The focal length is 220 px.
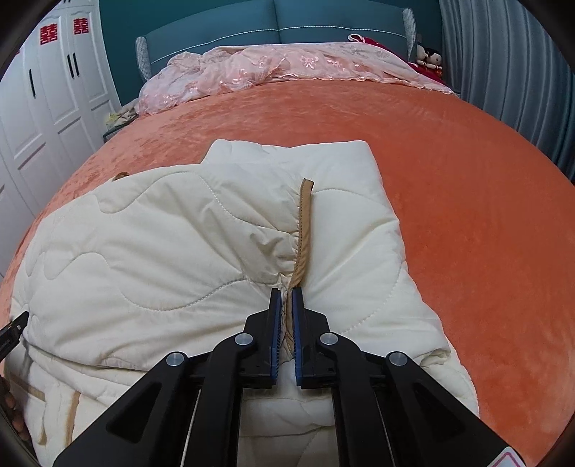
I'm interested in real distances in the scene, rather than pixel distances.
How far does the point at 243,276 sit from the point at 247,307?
17 mm

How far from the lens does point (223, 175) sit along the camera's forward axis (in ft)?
0.43

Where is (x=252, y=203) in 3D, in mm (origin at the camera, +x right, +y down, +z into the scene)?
(-20, -22, 123)

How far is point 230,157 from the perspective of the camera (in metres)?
0.22

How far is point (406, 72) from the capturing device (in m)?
0.76

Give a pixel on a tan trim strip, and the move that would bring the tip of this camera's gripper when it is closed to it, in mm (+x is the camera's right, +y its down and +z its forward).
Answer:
(306, 223), offset (8, -46, -12)

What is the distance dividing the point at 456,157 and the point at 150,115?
1235 millimetres

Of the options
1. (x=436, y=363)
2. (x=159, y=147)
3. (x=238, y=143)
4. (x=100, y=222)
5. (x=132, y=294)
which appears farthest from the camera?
(x=159, y=147)

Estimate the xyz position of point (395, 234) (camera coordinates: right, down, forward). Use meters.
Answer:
(0.059, -0.004, 0.112)

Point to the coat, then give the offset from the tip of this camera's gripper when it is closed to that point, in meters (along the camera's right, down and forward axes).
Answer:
(143,251), offset (-0.088, -0.031, -0.015)

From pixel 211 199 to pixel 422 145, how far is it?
0.32m

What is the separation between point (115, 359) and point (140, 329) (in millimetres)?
27

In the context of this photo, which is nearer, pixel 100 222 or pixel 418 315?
pixel 418 315

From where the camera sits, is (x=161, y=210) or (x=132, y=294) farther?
(x=161, y=210)

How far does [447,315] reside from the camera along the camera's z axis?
11.5cm

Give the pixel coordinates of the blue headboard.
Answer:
(280,25)

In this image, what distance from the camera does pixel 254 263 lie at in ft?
0.38

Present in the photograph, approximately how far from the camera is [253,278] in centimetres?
11.6

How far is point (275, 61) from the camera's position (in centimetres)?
77.5

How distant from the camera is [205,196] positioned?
0.12 meters

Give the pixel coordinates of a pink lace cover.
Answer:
(270, 64)
